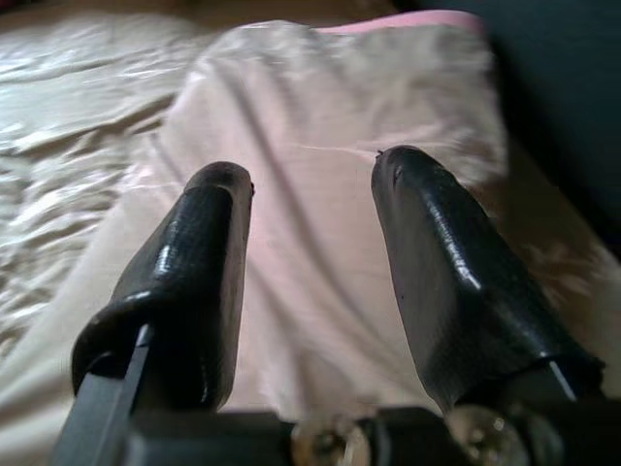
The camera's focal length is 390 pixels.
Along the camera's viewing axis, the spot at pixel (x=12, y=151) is 23.2 in out.
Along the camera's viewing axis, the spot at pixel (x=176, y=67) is 26.2 in out.
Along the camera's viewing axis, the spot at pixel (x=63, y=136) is 23.5 in out.
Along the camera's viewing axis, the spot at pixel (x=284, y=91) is 16.3 in out.
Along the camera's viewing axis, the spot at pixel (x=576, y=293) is 15.1 in out.
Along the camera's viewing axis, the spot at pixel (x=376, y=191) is 4.0 in out.
